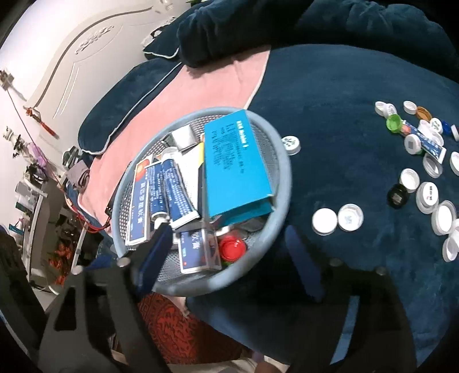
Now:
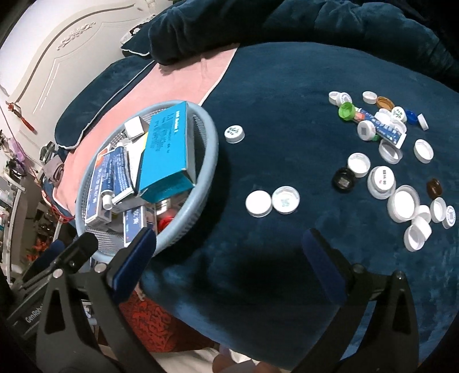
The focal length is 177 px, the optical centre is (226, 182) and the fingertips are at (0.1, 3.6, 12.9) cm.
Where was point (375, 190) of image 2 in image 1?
[422, 206]
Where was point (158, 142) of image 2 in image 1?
[225, 158]
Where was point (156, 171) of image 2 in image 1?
[232, 195]
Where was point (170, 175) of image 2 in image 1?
[253, 201]
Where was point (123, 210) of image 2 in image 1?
[178, 232]
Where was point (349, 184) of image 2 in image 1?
[401, 199]
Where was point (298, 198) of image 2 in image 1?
[361, 216]
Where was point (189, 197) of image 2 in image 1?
[268, 222]
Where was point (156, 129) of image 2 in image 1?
[215, 141]
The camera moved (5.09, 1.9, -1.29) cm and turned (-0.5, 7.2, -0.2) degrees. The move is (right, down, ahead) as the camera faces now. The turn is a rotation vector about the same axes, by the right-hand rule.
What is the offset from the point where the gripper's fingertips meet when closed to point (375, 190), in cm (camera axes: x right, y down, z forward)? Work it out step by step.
Same point in image 1: (422, 206)
Lens distortion: too large to triangulate
Estimated depth ≈ 15.3 cm
Right of the camera ≈ 17.5 cm
Down from the camera ≈ 0.9 cm
From the fingertips = (right, down, depth) − fingertips = (17.5, 0.9, 15.3) − (0.1, 3.6, 12.9) = (17.4, -2.7, 2.4) cm
Between the fingers? no
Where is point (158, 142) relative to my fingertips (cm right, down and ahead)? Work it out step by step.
Same point in image 1: (225, 158)
Lens distortion: too large to triangulate
Estimated depth ≈ 17.6 cm
Right of the camera ≈ -7.3 cm
Down from the camera ≈ -4.3 cm
From the fingertips = (right, down, depth) − fingertips = (-7.3, -4.3, 17.6) − (0.1, 3.6, 12.9) = (-7.4, -7.9, 4.7) cm
Between the fingers? no
